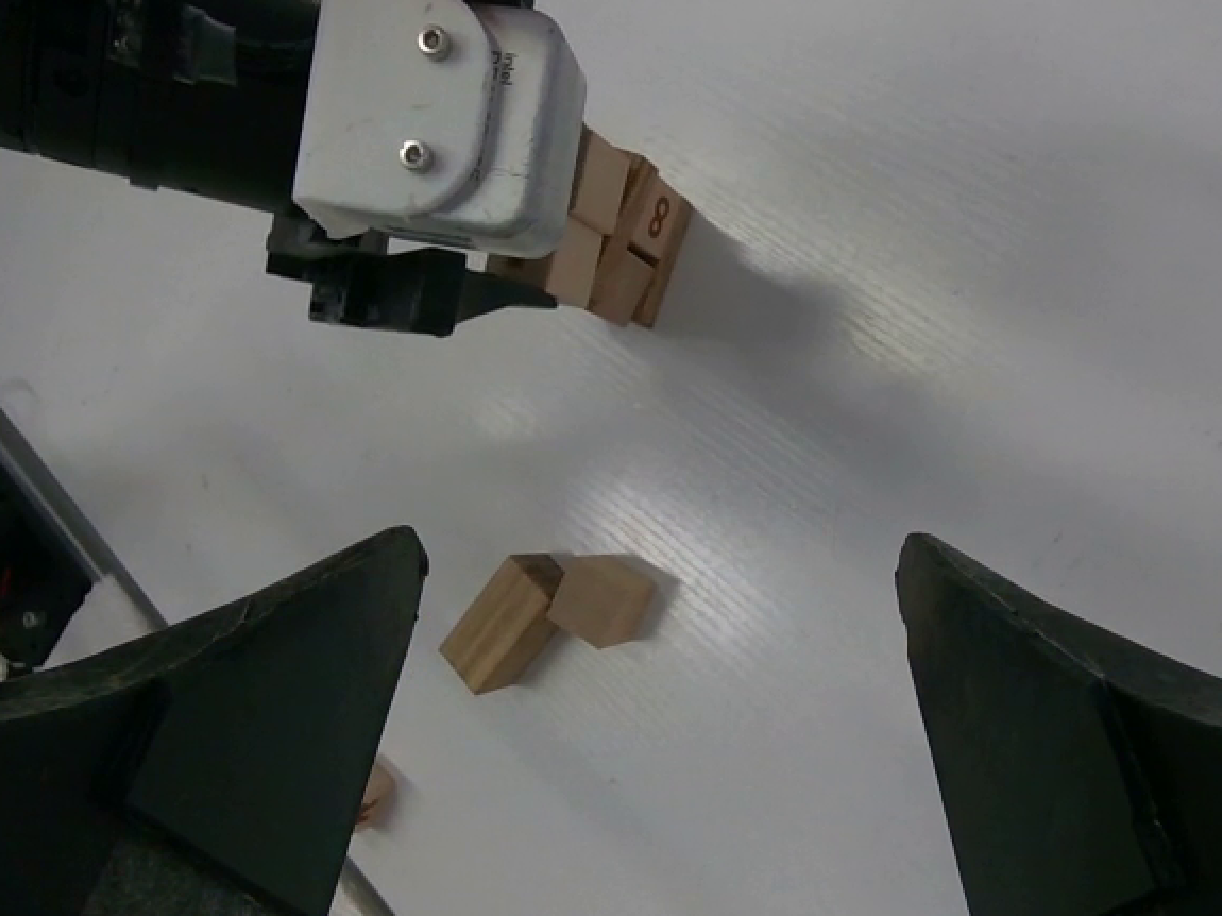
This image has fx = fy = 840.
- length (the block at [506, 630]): 2.6 inches
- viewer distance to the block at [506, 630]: 14.5 inches
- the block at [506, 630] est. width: 1.5 inches
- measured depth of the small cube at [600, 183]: 12.1 inches
